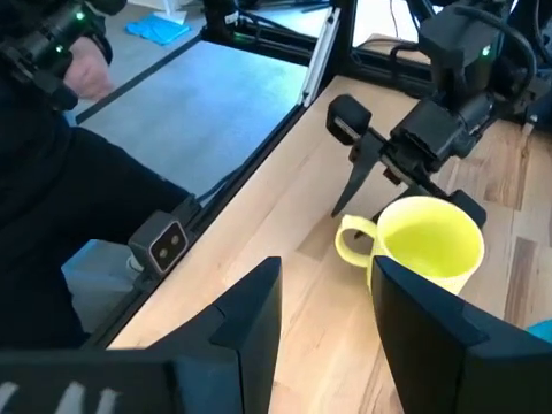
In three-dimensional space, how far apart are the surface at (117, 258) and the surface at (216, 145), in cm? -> About 76.8 cm.
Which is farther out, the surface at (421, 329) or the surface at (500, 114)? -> The surface at (500, 114).
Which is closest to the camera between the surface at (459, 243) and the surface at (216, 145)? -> The surface at (459, 243).
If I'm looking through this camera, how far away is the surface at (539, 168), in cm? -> About 47.6 cm.
